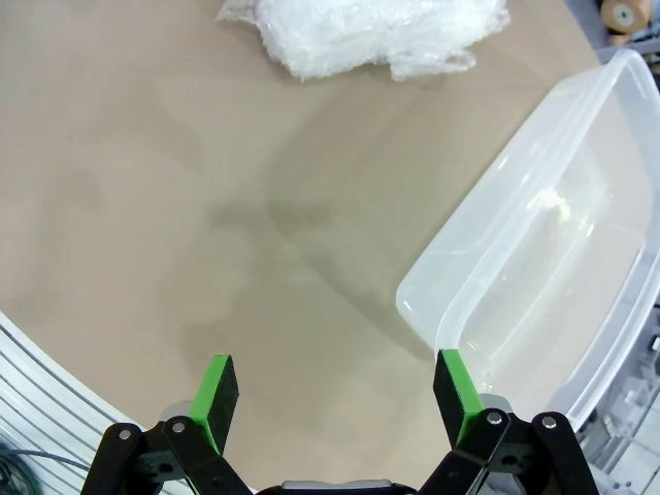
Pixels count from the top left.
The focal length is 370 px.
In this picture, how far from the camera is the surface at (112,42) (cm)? around 19.2 centimeters
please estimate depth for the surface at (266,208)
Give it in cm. around 24.6 centimeters
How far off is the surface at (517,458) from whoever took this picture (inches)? around 3.5 inches
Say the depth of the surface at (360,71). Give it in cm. around 24.9 centimeters
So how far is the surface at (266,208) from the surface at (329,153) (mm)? around 58 millimeters
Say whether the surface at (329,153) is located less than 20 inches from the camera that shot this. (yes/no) yes
